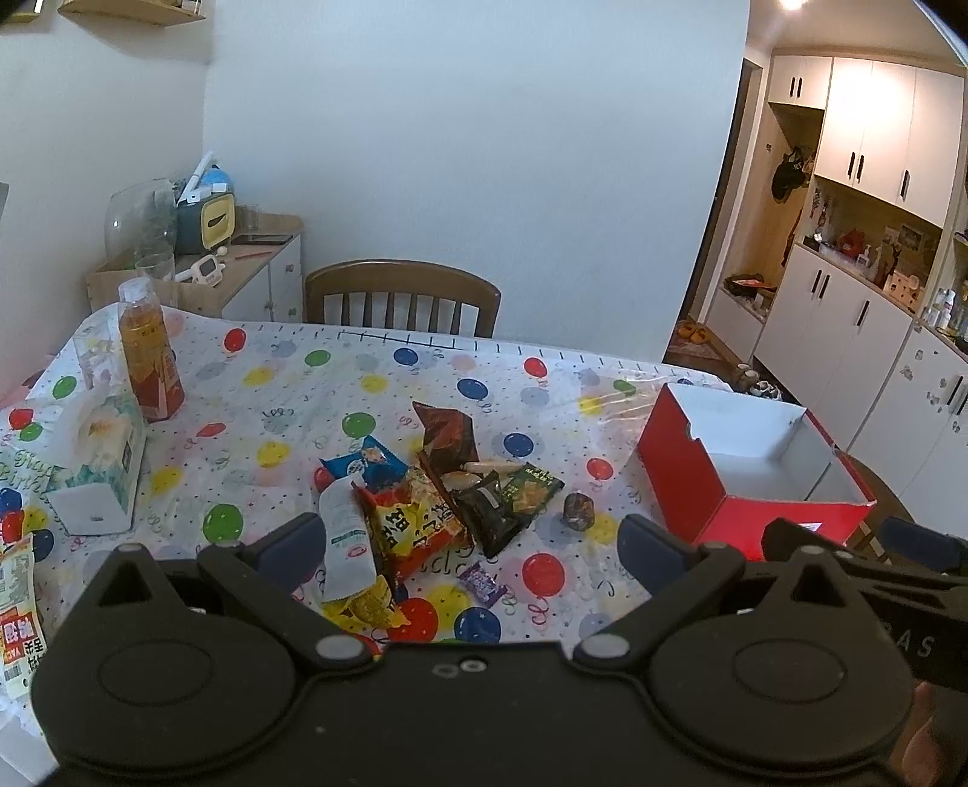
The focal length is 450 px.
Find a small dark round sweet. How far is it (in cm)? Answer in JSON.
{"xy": [577, 510], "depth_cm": 45.4}
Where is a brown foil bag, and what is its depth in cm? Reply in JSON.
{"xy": [446, 431], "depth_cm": 48.2}
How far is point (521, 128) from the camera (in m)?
1.073
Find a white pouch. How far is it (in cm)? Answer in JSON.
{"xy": [346, 538], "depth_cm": 35.3}
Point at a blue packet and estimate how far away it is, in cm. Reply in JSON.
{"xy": [362, 461], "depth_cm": 44.8}
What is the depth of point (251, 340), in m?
0.664
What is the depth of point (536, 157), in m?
1.126
